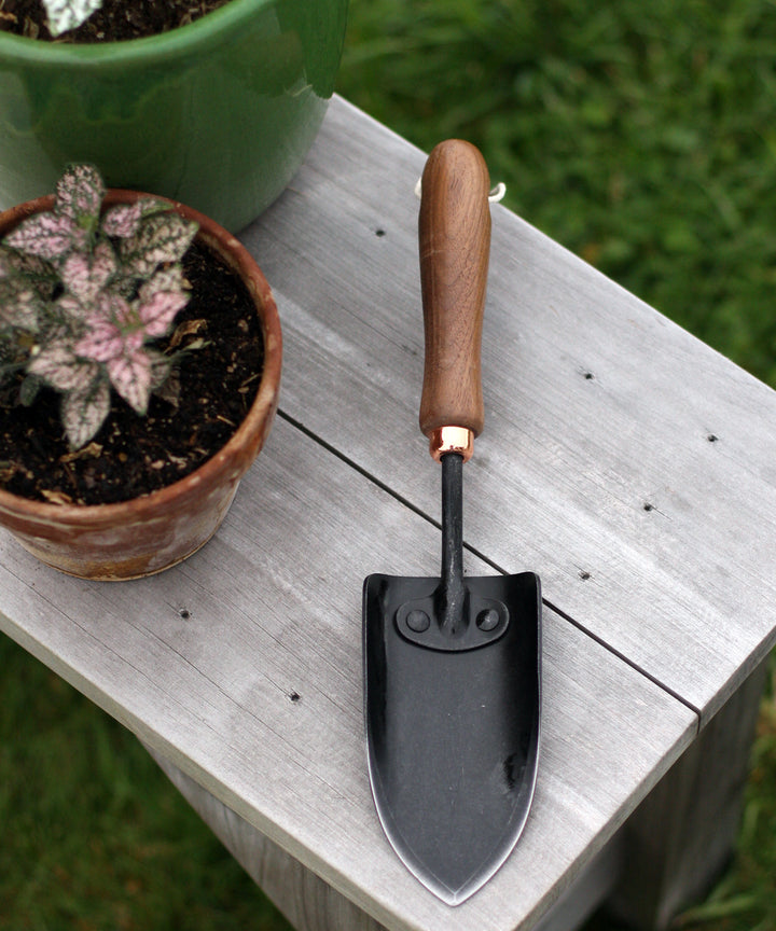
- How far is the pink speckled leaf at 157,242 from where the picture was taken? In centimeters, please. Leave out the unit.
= 60.5
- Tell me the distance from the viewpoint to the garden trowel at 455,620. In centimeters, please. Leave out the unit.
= 65.7
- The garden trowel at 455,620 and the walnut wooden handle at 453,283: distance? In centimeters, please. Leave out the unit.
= 13.5
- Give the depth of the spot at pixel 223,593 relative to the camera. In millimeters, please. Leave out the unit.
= 675
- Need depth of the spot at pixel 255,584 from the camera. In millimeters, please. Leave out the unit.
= 677
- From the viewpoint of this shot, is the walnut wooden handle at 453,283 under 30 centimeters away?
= nope
